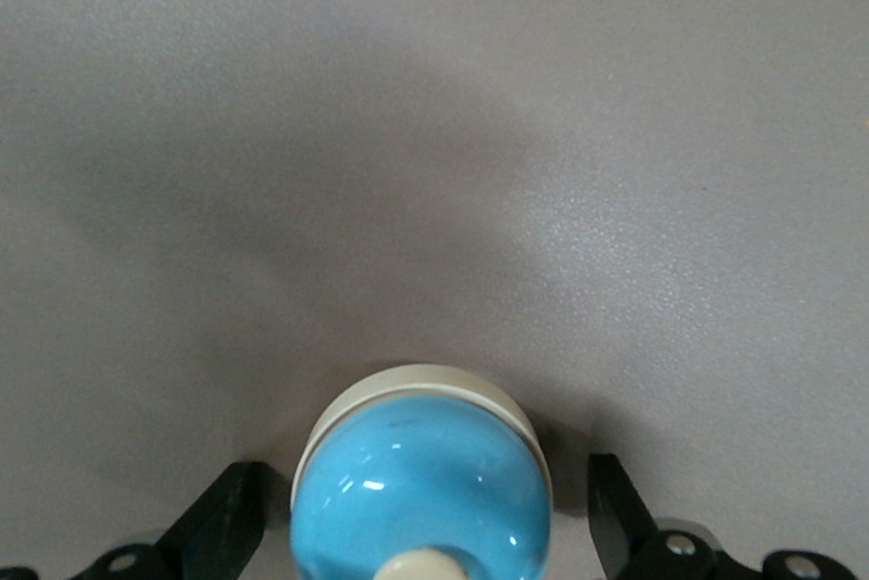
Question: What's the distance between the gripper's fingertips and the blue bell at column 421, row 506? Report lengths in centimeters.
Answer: about 5.8 centimeters

